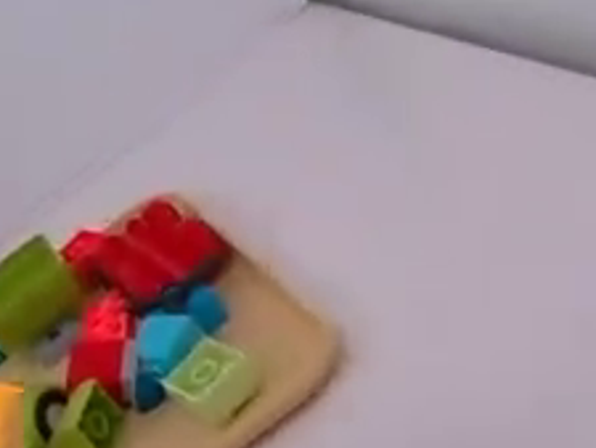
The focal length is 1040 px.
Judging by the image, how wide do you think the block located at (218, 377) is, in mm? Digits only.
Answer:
36
